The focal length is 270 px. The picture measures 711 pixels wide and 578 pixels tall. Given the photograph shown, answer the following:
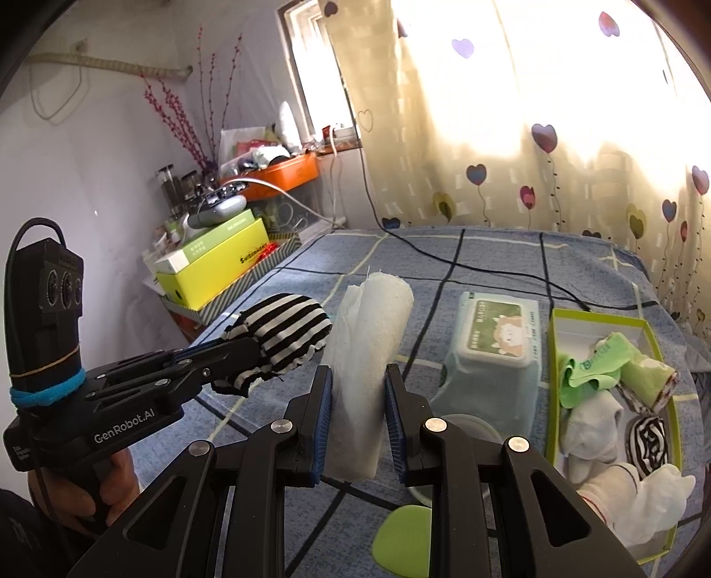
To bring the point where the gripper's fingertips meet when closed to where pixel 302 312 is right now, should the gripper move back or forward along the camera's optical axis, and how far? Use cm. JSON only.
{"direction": "forward", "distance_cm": 5.0}

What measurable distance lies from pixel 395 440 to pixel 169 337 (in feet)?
4.28

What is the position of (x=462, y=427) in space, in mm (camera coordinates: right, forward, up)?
(74, 164, -86)

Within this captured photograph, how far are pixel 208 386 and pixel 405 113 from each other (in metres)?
0.59

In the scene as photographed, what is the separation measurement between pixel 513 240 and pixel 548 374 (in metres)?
0.31

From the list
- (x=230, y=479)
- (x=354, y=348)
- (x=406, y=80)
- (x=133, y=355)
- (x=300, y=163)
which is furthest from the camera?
(x=133, y=355)

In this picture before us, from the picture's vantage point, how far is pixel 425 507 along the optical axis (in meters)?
0.13

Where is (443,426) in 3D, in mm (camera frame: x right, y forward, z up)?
(27, 76, -38)

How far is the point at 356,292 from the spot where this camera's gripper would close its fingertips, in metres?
0.04

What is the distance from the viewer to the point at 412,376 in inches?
11.13

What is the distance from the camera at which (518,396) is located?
176mm

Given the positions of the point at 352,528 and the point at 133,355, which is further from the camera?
the point at 133,355

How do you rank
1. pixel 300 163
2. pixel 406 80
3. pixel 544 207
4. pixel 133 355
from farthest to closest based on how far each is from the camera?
pixel 133 355
pixel 300 163
pixel 544 207
pixel 406 80

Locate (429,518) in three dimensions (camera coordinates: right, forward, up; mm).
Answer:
(44, 120, -128)

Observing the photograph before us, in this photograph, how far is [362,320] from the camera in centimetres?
12.5

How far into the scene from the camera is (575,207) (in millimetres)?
402

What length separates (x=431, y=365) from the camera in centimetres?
28.8

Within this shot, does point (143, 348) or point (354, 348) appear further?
point (143, 348)

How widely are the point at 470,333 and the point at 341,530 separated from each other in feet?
0.66

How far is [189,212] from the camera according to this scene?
55.9cm

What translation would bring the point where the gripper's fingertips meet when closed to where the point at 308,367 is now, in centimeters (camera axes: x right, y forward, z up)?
(-5.9, 19.9, -4.3)

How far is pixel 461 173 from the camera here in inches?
19.13

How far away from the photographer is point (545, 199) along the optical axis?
1.478ft

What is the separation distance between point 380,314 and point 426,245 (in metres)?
0.43

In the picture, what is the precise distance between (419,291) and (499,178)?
0.32 metres

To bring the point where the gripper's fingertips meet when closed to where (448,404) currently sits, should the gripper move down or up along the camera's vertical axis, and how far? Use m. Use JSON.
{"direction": "down", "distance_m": 0.046}

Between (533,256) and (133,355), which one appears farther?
(133,355)
